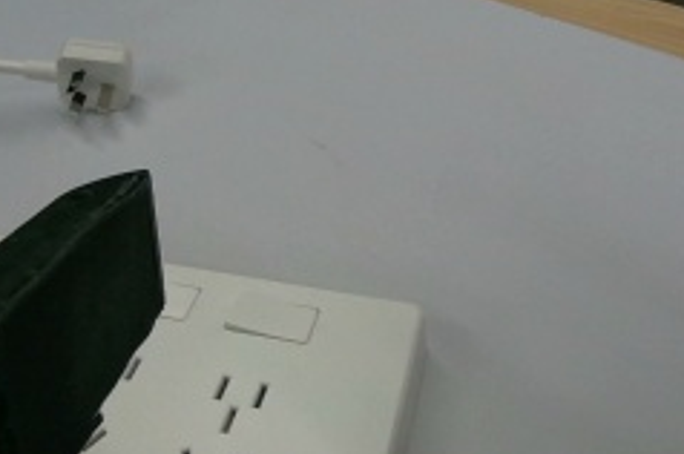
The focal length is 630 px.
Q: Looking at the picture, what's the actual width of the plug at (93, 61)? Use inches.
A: 1.4
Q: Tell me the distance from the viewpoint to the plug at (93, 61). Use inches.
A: 12.7
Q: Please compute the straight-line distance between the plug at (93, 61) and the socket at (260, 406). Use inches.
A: 8.5
